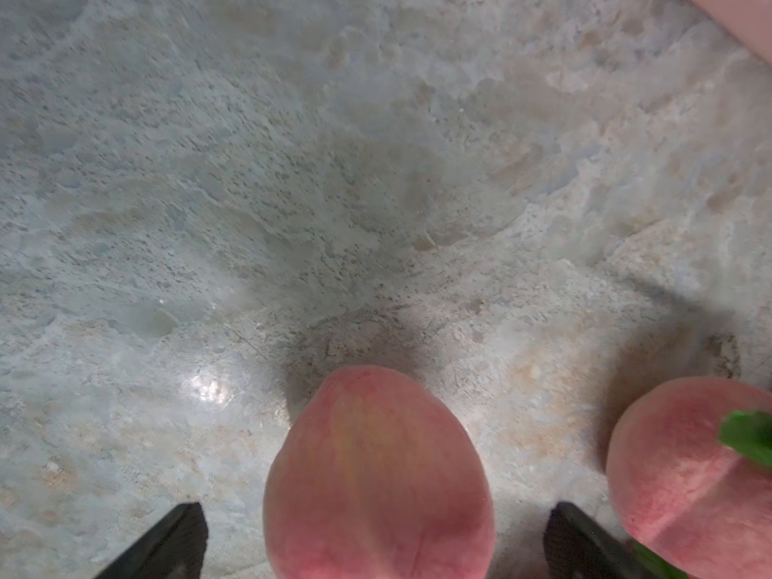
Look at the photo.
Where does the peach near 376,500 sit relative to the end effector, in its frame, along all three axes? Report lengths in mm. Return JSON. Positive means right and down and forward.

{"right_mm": 1, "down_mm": -7, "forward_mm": 0}

